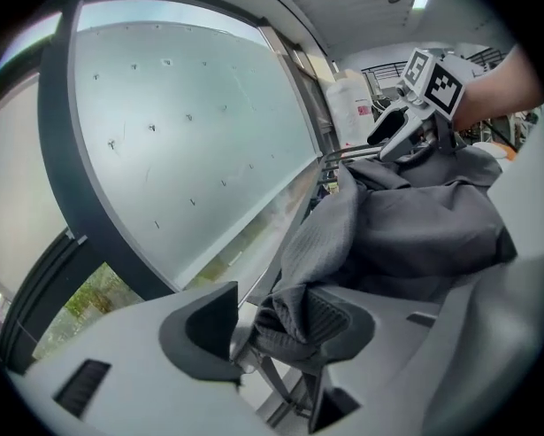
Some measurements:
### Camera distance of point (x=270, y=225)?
94.3cm

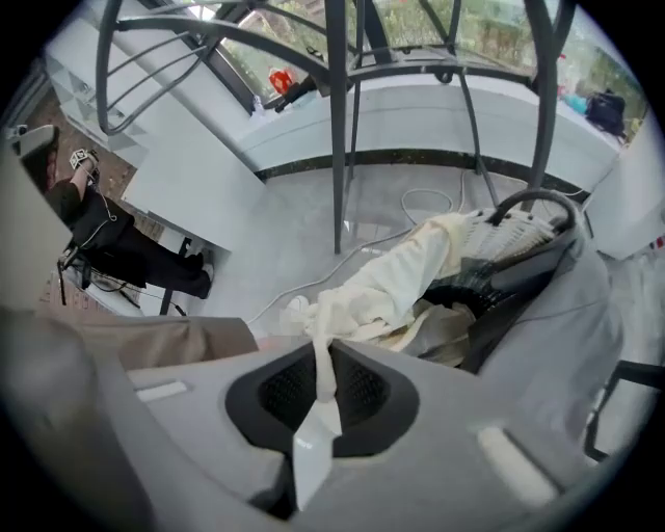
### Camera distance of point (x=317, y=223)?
78.6cm

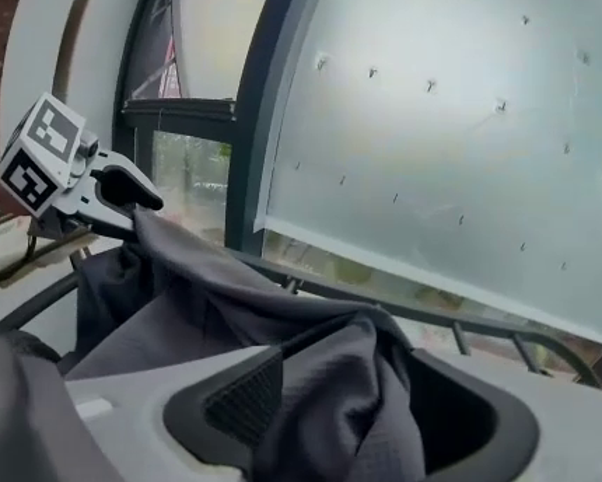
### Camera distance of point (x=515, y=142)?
33.3cm

